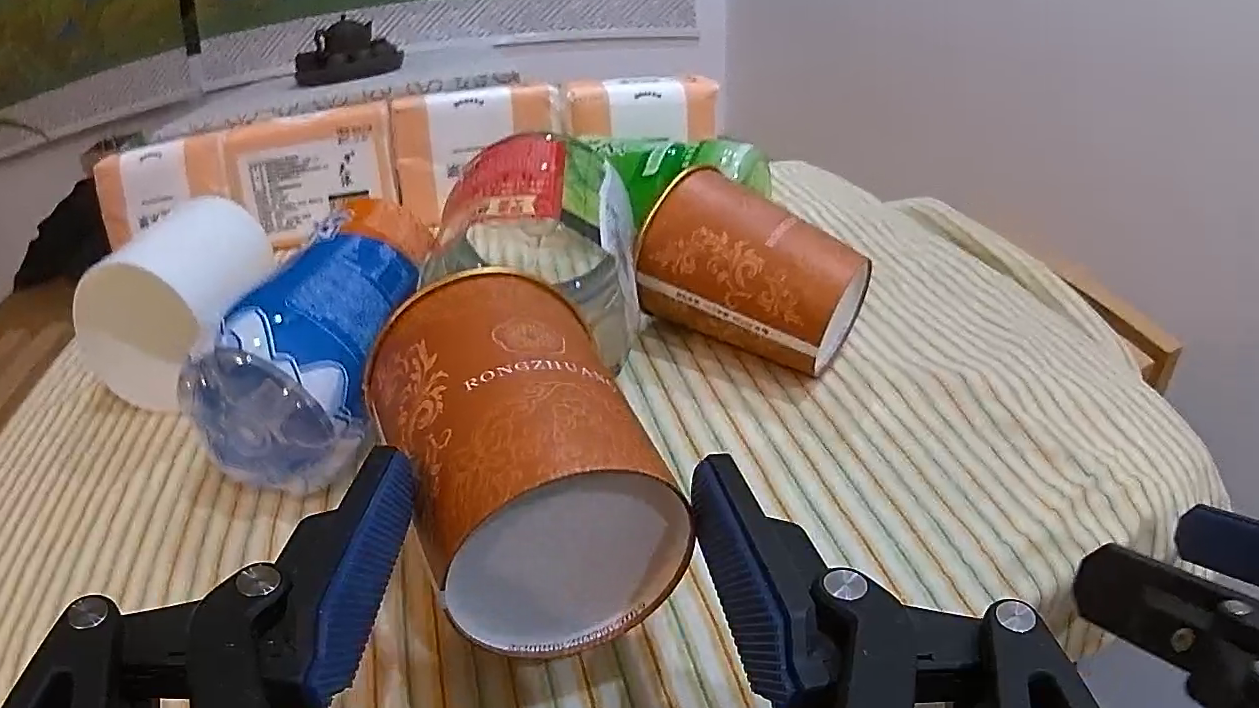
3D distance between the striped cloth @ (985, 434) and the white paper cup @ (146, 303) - 34.4 centimeters
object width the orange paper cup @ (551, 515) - 4.9 centimeters
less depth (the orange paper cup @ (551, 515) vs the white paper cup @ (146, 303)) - the orange paper cup
